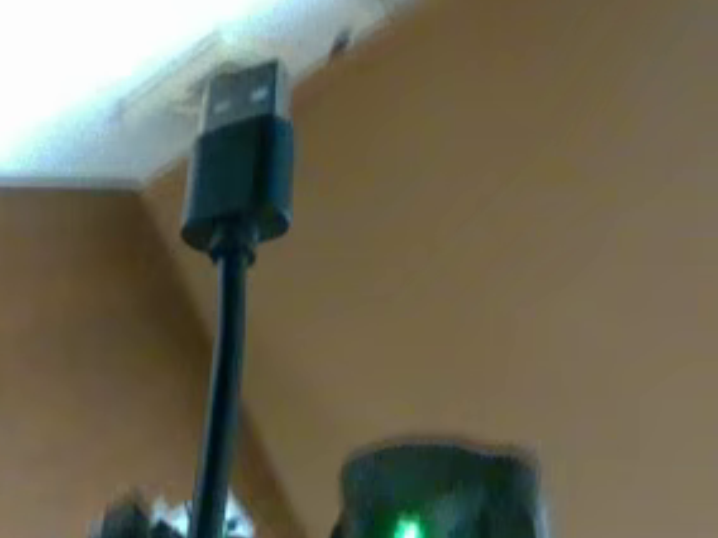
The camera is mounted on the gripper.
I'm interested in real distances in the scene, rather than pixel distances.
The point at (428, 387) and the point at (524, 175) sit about 0.245 m from each other.
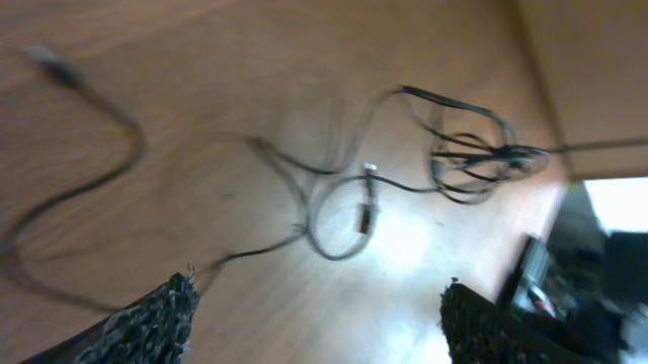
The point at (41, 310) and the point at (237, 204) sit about 0.151 m from each other.
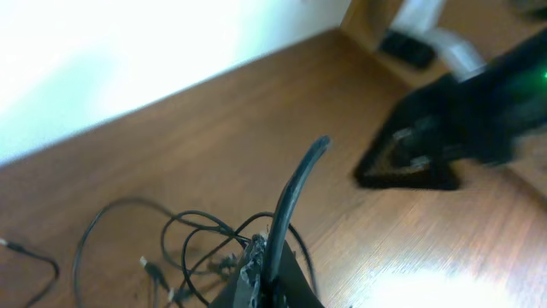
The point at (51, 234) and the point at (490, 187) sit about 0.881 m from each other.
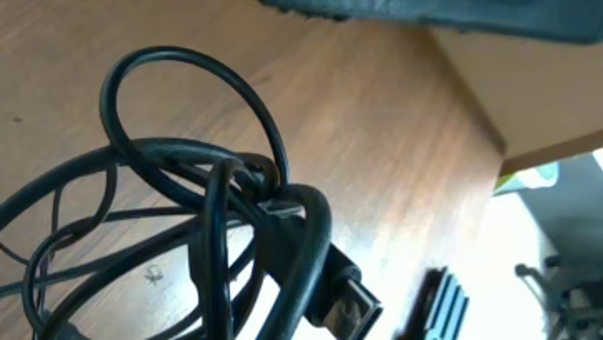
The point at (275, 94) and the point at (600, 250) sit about 2.689 m from each other.
